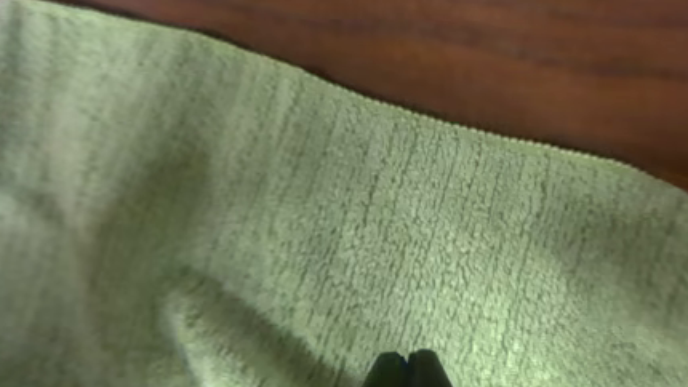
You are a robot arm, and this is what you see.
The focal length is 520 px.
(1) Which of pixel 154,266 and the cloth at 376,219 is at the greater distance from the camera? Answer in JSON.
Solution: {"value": "pixel 154,266"}
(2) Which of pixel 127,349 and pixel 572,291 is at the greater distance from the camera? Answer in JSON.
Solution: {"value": "pixel 127,349"}
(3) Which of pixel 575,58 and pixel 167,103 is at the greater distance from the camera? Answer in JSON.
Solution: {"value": "pixel 167,103"}
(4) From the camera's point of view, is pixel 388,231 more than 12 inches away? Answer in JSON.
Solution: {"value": false}
